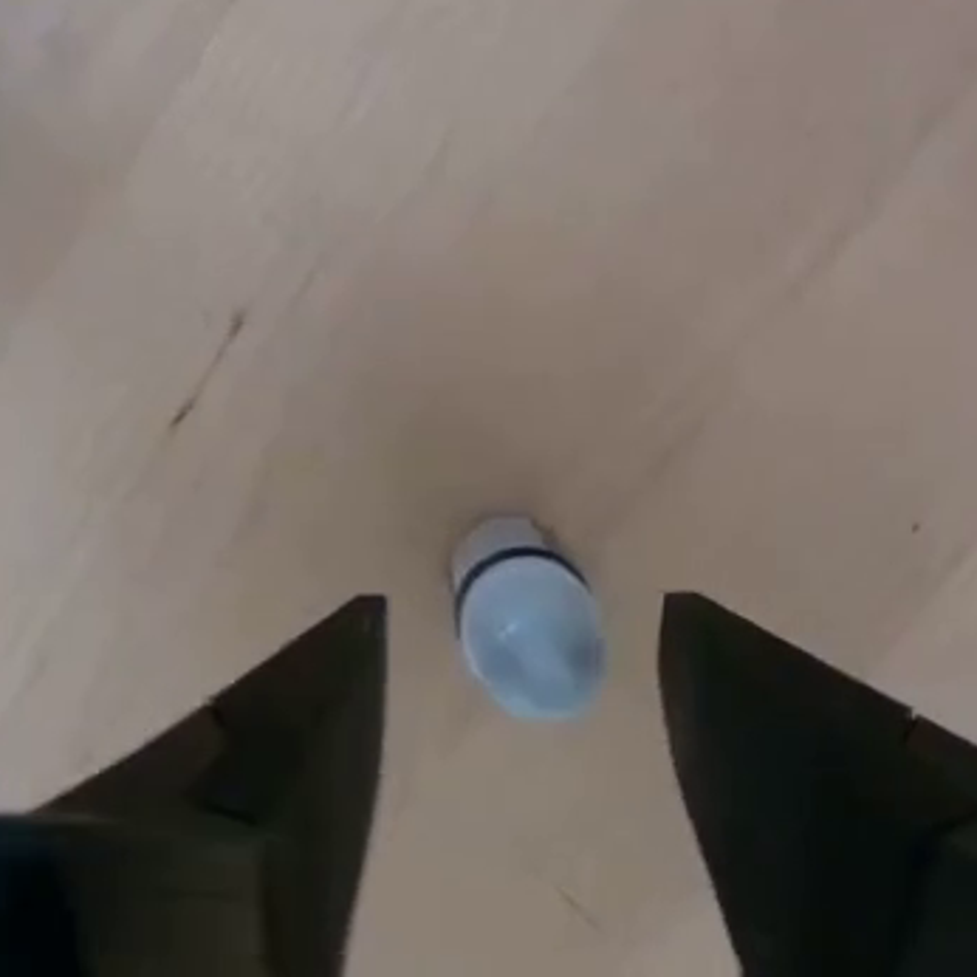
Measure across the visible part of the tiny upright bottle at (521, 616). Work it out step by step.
Physical span ≈ 1.7 cm
Opposite edges: (456, 616), (600, 616)
Span in the image = 600 - 456 = 144 px
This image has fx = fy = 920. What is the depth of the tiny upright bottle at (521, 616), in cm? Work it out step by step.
Distance from the camera = focal length · physical span / span in the image = 920 · 1.7 / 144 = 10.9 cm
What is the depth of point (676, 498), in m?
0.140
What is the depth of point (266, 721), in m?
0.072
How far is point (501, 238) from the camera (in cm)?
13.4
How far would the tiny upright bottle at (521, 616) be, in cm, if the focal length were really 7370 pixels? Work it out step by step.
Distance from the camera = focal length · physical span / span in the image = 7370 · 1.7 / 144 = 87.0 cm
